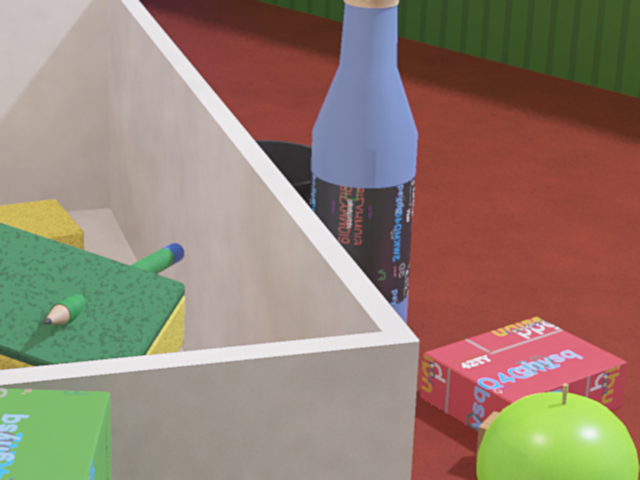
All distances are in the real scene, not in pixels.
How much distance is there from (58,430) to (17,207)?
0.610m

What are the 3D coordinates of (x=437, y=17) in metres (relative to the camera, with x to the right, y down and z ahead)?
(0.118, -0.224, 1.625)

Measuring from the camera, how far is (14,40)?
1.107m

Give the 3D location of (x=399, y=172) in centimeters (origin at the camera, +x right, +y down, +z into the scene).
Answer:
(4.5, -3.8, 90.8)

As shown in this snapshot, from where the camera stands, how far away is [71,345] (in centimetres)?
66.9

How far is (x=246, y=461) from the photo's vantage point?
23.23 inches

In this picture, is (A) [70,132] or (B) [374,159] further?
(A) [70,132]

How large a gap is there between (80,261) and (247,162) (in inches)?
4.27

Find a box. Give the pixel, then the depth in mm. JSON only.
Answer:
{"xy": [518, 371], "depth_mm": 889}

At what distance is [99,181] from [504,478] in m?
0.502

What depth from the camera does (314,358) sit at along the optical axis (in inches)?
22.93

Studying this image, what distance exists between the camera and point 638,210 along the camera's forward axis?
121.5cm

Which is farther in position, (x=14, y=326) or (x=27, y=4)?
(x=27, y=4)

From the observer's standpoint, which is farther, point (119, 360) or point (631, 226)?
point (631, 226)

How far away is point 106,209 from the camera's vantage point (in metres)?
1.170

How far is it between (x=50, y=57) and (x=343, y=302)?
1.757 ft

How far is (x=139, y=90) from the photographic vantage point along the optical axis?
3.366ft

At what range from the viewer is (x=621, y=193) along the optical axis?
1.248m
